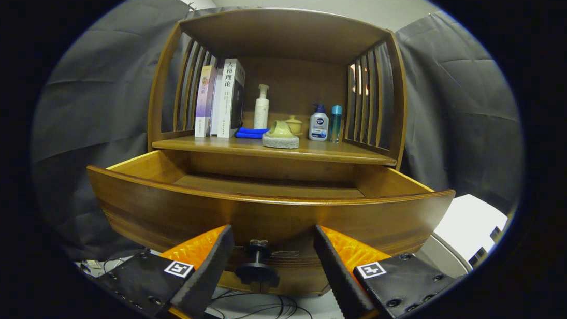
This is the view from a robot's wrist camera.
Question: The drawer at <270, 217> is how far from the camera? Roughly is fine.
Answer: approx. 136 millimetres

Question: What's the distance to the teal tube at <336, 121> from the camera position? Roughly is fine.
Answer: approx. 539 millimetres

Question: What is the distance between the camera and the small lidded jar at <294, 124>? Roughly is fine.
Answer: approx. 535 millimetres

Question: Find the distance between pixel <260, 190> and the camera. Roughly is fine.
Answer: approx. 381 millimetres

Question: Is distance camera to the white pump bottle at <260, 107> smaller than 800 millimetres? (yes/no)
Answer: yes

Question: What's the camera's distance to the blue cloth at <251, 133>? Roughly is fine.
Answer: approx. 469 millimetres

